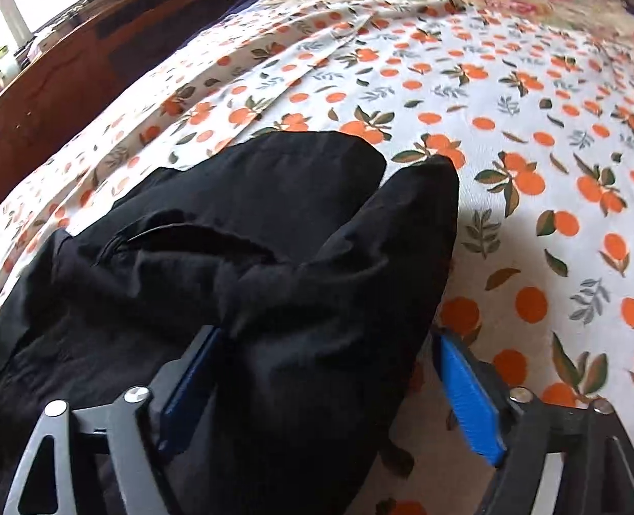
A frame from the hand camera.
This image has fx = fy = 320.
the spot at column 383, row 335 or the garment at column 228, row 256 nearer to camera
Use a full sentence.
Of the garment at column 228, row 256 and the spot at column 383, row 335, the one nearer the lens is the spot at column 383, row 335.

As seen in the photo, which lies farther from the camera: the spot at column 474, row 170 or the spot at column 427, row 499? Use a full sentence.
Comparing the spot at column 427, row 499 and the spot at column 474, row 170, the more distant object is the spot at column 474, row 170.

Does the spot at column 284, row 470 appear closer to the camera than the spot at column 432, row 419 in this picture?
Yep

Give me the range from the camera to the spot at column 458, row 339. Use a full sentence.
The estimated depth of the spot at column 458, row 339 from the camera is 3.9in.

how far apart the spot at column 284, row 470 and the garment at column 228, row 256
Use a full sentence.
Measured point to point, the spot at column 284, row 470 and the garment at column 228, row 256 are 3.4in apart.

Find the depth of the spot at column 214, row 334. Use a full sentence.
The z-distance from the camera to the spot at column 214, row 334 is 4.1in.

